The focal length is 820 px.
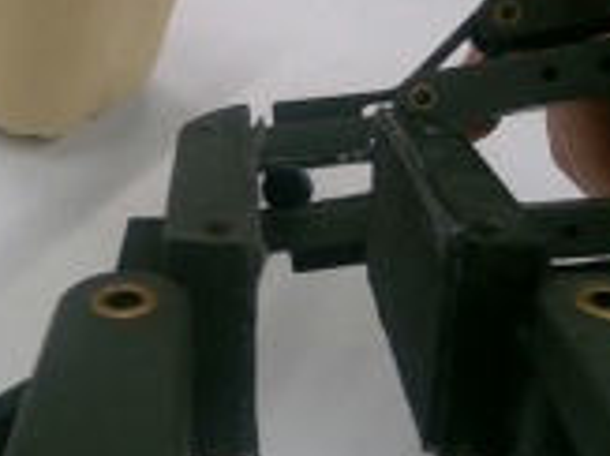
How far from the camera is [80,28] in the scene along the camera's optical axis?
258mm

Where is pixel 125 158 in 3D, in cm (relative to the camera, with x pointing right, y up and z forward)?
(-7.0, 2.7, 30.9)

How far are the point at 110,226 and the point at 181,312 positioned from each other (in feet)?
0.719

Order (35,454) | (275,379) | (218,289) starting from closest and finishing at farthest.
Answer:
(35,454) → (218,289) → (275,379)

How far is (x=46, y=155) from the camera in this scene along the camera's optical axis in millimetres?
296

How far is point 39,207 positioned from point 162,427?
0.236m

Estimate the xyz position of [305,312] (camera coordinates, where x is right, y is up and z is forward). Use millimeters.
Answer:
(-1, -29, 290)

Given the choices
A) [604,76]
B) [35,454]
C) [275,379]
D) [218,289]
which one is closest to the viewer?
[35,454]

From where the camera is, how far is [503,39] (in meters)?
0.172

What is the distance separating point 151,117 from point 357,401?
5.59 inches

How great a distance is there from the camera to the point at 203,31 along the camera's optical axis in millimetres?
387

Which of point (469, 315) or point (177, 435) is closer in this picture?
point (177, 435)

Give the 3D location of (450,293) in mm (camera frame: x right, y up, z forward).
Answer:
(14, -6, 82)

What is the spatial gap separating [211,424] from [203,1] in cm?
35.0

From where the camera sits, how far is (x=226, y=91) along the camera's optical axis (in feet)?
1.181

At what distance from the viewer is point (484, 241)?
0.262 ft

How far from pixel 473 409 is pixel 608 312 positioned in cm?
1.8

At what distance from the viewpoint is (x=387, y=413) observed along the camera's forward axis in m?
0.274

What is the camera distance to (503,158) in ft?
1.296

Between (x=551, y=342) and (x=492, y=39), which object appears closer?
(x=551, y=342)

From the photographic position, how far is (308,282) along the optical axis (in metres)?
0.301

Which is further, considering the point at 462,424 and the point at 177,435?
the point at 462,424

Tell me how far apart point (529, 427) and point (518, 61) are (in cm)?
10.4
